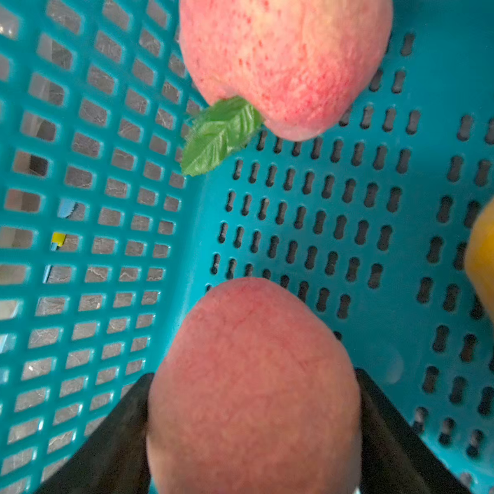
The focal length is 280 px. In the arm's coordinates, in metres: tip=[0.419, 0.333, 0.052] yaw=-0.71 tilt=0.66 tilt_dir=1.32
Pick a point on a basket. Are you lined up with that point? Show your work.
Basket: pixel (290, 215)
Where the gripper would land if lowered straight down: (254, 396)
Offset right in the picture: about 0.006 m
Offset up in the picture: about 0.065 m
Picture right, in the arm's axes = (cos(yaw), sin(yaw)) = (cos(-0.71), sin(-0.71)) = (0.758, -0.652)
Picture up, in the arm's axes = (-sin(yaw), cos(yaw)) = (0.652, 0.758)
Move = offset right * picture right + offset up * picture up = 0.006 * (0.758, -0.652) + 0.065 * (0.652, 0.758) = (0.047, 0.045) m
New position = tip + move = (0.419, 0.333) + (0.047, 0.045) = (0.466, 0.378) m
Distance to move = sqrt(0.047^2 + 0.045^2) = 0.065 m
Lined up (within 0.02 m)? 0.065 >= 0.02, so no
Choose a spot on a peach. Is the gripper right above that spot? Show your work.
Peach: pixel (250, 342)
Where the gripper would land if lowered straight down: (254, 396)
Offset right in the picture: about 0.006 m
Offset up in the picture: about 0.022 m
Picture right, in the arm's axes = (cos(yaw), sin(yaw)) = (cos(-0.71), sin(-0.71)) = (0.758, -0.652)
Picture up, in the arm's axes = (-sin(yaw), cos(yaw)) = (0.652, 0.758)
Move = offset right * picture right + offset up * picture up = 0.006 * (0.758, -0.652) + 0.022 * (0.652, 0.758) = (0.019, 0.013) m
New position = tip + move = (0.419, 0.333) + (0.019, 0.013) = (0.438, 0.346) m
Distance to move = sqrt(0.019^2 + 0.013^2) = 0.023 m
Lined up (within 0.02 m)? 0.023 >= 0.02, so no
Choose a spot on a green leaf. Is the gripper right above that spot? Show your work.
Green leaf: pixel (222, 132)
Where the gripper would land if lowered straight down: (254, 396)
Offset right in the picture: about -0.016 m
Offset up in the picture: about 0.094 m
Picture right, in the arm's axes = (cos(yaw), sin(yaw)) = (cos(-0.71), sin(-0.71)) = (0.758, -0.652)
Picture up, in the arm's axes = (-sin(yaw), cos(yaw)) = (0.652, 0.758)
Move = offset right * picture right + offset up * picture up = -0.016 * (0.758, -0.652) + 0.094 * (0.652, 0.758) = (0.049, 0.082) m
New position = tip + move = (0.419, 0.333) + (0.049, 0.082) = (0.468, 0.415) m
Distance to move = sqrt(0.049^2 + 0.082^2) = 0.096 m
Lined up (within 0.02 m)? 0.096 >= 0.02, so no
